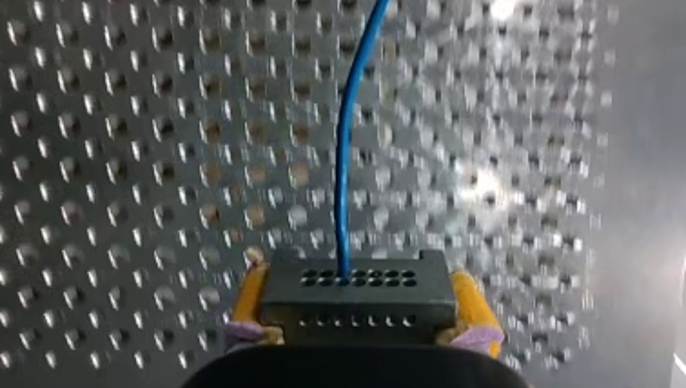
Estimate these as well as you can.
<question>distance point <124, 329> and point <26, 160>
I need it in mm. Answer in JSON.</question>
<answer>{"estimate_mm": 87}</answer>
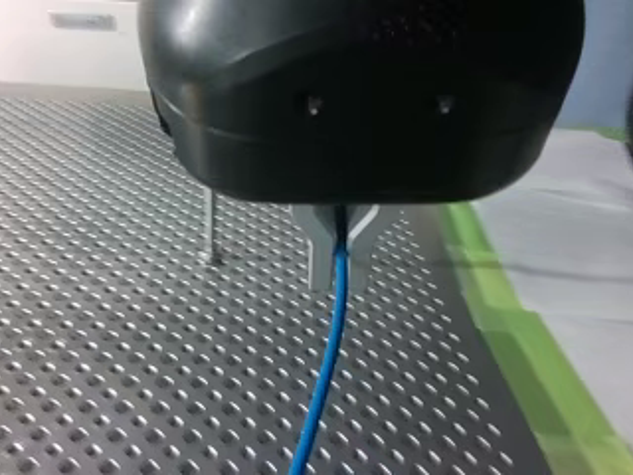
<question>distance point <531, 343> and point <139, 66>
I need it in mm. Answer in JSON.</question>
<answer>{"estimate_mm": 1028}</answer>
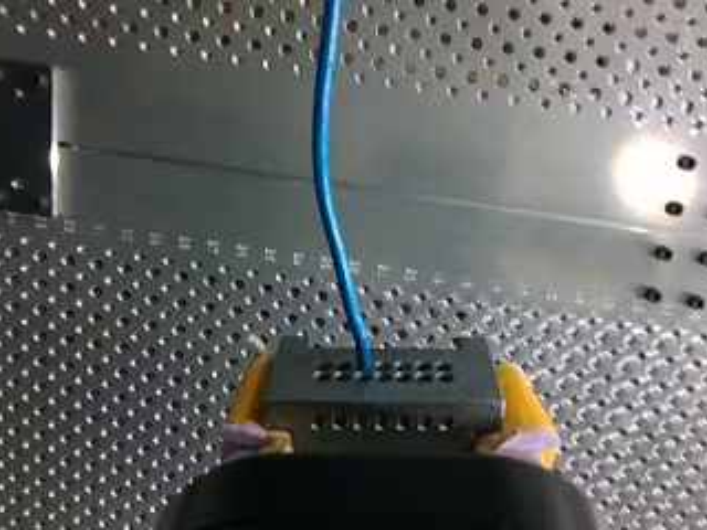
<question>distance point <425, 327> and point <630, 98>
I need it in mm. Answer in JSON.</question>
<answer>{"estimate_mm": 203}</answer>
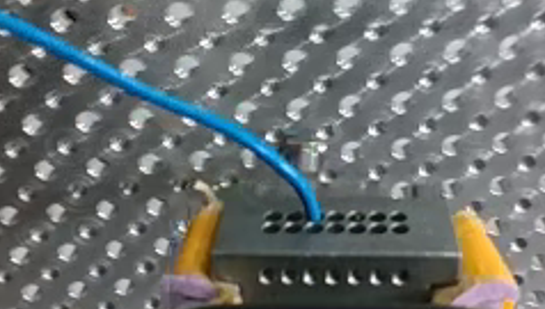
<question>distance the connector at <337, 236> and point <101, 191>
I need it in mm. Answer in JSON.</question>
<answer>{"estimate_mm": 165}</answer>
